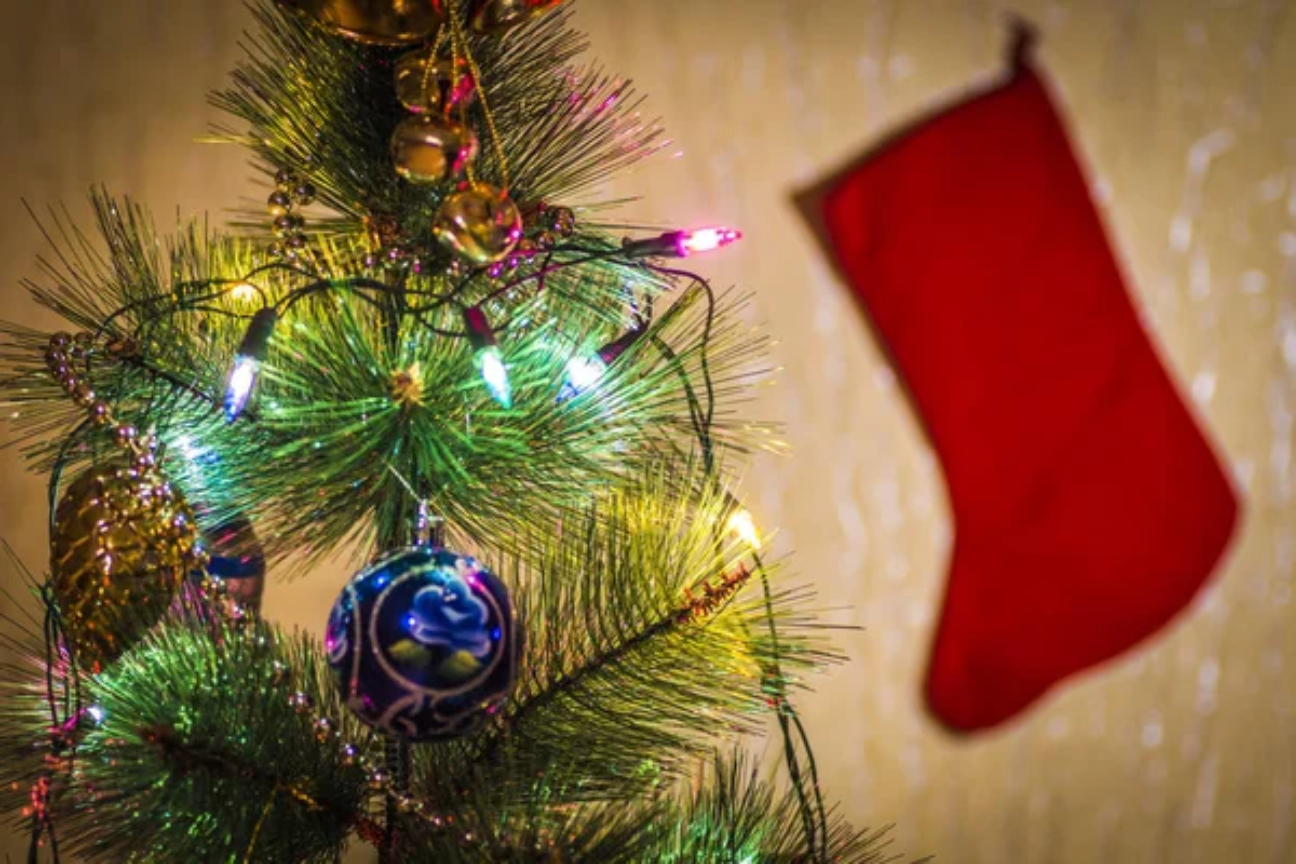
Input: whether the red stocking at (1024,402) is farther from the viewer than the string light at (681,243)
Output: Yes.
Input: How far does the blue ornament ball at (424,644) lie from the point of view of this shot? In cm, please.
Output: Around 51.2cm.
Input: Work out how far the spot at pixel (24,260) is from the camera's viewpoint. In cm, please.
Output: It's roughly 94.1cm from the lens.
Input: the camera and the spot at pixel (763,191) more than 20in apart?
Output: Yes.
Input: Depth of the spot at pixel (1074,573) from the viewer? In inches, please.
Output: About 41.1in from the camera.
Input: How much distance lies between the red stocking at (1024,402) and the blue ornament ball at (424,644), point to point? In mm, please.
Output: ~602mm
